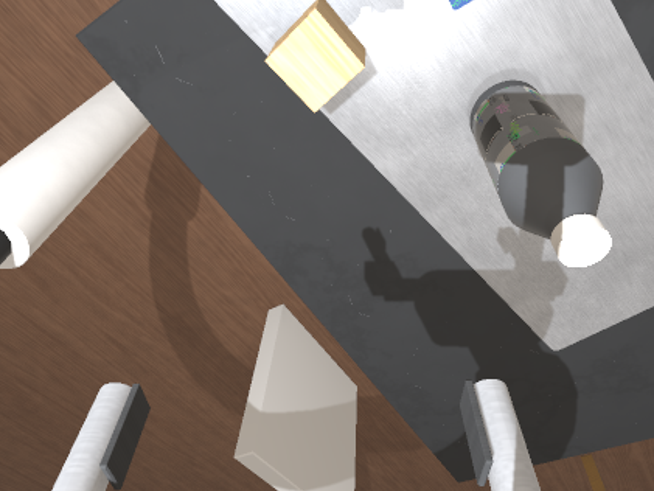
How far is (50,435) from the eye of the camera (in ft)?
7.931

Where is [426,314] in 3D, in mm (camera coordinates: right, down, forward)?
(125, 87, 588)

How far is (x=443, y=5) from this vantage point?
0.381 metres

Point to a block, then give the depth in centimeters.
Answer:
(317,55), 36.0 centimeters

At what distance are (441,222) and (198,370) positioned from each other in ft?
5.752

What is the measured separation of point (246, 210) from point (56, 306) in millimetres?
1654

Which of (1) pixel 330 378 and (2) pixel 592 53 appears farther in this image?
(1) pixel 330 378

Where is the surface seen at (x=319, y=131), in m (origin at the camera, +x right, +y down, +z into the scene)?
(-0.007, -0.108, 0.453)

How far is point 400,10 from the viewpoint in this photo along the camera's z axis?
386mm

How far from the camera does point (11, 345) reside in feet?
6.576

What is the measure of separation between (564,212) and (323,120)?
0.791 ft

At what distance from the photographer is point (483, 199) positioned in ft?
1.587

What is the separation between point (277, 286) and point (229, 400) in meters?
0.749

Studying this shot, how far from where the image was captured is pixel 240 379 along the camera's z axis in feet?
6.713

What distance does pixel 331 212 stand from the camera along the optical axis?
507mm

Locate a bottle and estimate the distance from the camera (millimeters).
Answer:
[541, 171], 299 millimeters

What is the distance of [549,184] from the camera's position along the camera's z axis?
0.961 feet
